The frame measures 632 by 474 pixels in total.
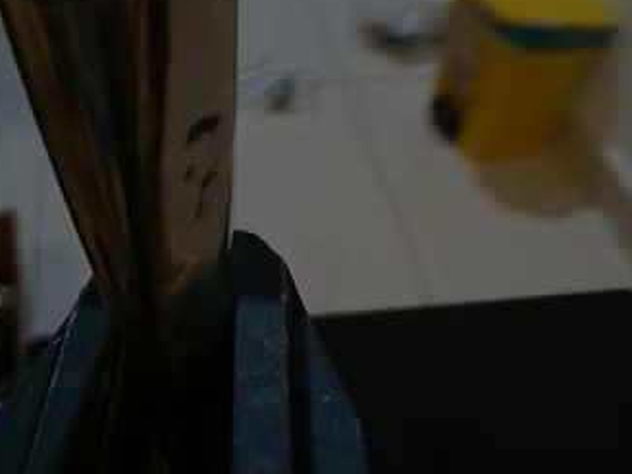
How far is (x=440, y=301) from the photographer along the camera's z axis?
110.0 centimetres

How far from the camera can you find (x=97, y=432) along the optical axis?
0.234ft

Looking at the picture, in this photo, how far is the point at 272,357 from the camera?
7.3 cm

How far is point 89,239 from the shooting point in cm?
6.5

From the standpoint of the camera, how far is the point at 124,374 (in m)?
0.076
